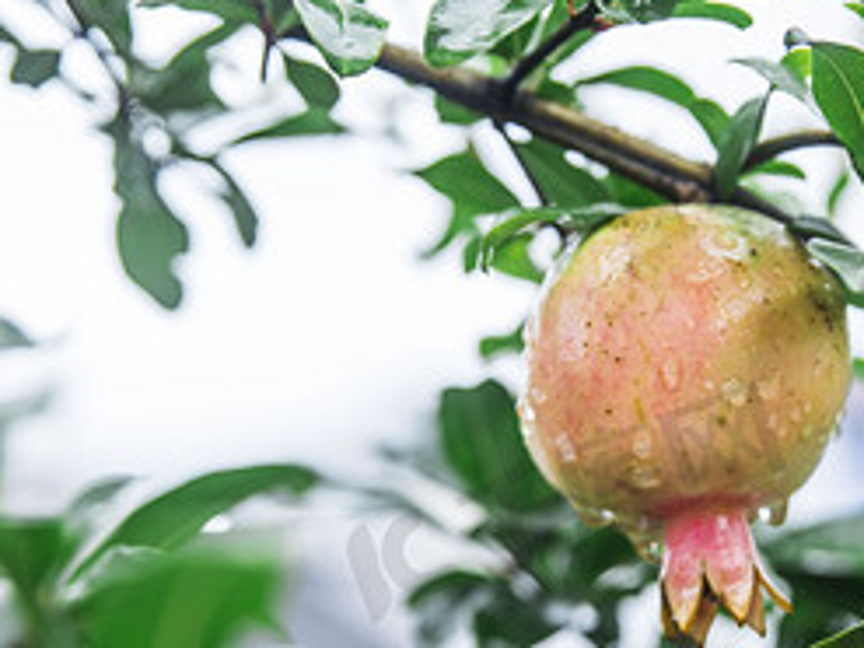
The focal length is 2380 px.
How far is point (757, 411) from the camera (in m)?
0.533
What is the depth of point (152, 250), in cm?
63.1
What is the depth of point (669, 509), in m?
0.551
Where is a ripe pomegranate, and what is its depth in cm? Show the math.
Pixel: (687, 394)
Opposite edges: (683, 208), (697, 642)
Span in the image = √((697 − 683)² + (642 − 208)²) = 434 px
Real span ≈ 9.8 cm
Distance = focal length × real span / span in the image = 2380 × 9.8 / 434 = 53.7 cm
